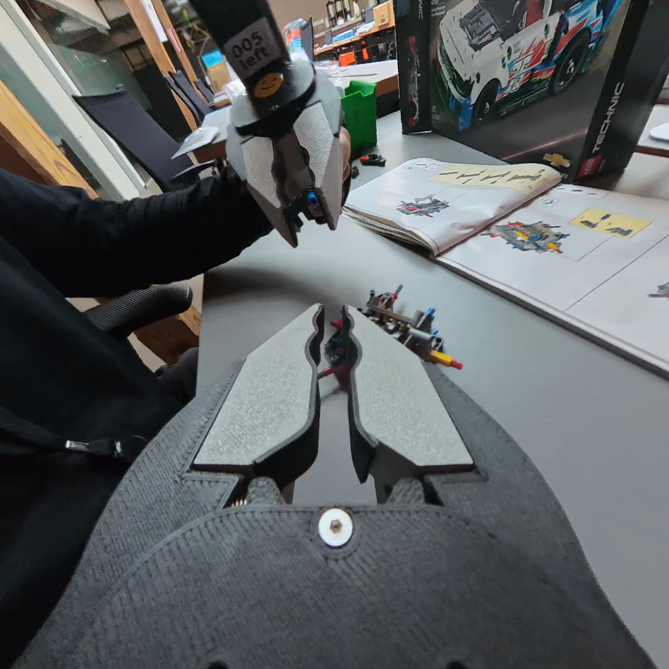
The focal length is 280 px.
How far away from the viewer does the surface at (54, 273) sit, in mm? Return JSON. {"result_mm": 329}
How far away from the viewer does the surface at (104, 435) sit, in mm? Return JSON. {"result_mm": 261}
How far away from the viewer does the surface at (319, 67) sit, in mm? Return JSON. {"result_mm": 678}
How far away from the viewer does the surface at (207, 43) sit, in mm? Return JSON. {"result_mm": 4925}
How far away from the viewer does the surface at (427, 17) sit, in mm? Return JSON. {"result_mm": 481}
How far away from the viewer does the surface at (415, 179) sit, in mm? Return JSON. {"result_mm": 456}
